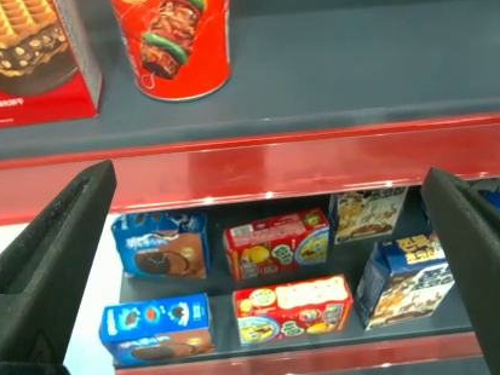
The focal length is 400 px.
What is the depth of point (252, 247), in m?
0.595
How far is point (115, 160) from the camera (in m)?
0.238
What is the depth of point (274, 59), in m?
0.286
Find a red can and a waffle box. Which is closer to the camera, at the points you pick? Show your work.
Red can: pixel (171, 10), depth ≈ 21.8 cm
Waffle box: pixel (155, 330), depth ≈ 50.2 cm
Compare the depths: 21.8 < 50.2
Closer: red can
